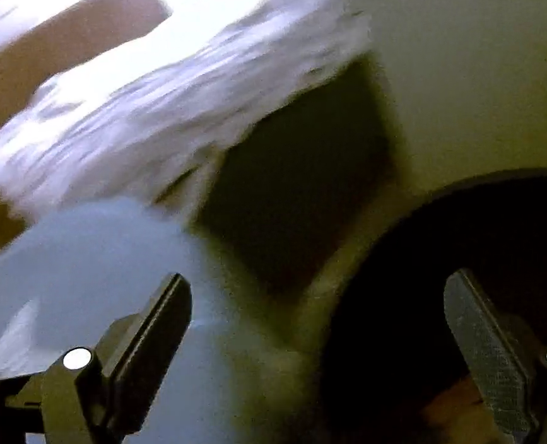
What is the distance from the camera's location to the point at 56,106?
1.83 m

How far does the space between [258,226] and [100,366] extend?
0.71 metres

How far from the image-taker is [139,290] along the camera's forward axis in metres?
0.25

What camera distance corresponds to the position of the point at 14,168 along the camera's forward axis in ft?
5.10

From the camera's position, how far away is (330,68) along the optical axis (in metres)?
0.85

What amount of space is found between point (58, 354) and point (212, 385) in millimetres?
145

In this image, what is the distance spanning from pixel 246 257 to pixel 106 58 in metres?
1.92

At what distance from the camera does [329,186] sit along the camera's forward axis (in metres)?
0.91

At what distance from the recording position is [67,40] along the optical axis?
2.13 meters

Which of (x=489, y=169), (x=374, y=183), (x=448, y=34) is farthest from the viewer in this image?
(x=374, y=183)

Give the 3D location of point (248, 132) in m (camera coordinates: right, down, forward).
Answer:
(-0.050, -0.172, 0.748)

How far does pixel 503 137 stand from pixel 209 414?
0.50 m

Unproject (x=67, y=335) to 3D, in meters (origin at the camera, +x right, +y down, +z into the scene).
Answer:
(-0.154, 0.087, 0.254)

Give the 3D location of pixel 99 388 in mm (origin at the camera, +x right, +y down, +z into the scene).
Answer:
(-38, 36, 74)

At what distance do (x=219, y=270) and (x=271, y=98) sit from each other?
0.61m

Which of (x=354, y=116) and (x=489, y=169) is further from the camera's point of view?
(x=354, y=116)

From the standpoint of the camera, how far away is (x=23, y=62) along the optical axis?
1.98 meters

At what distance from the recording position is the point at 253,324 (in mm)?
210

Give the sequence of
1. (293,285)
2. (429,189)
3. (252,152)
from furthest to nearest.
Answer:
(293,285)
(252,152)
(429,189)

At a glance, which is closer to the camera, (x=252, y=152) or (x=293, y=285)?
(x=252, y=152)

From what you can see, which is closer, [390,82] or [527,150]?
[527,150]

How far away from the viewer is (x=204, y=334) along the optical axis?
0.20 metres

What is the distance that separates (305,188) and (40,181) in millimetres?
903
